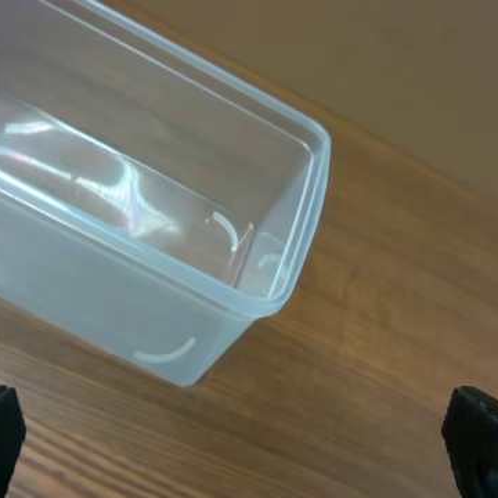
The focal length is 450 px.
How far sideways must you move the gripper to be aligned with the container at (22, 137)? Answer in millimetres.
left 162 millimetres
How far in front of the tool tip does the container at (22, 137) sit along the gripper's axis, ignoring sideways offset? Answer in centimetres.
26.6 centimetres
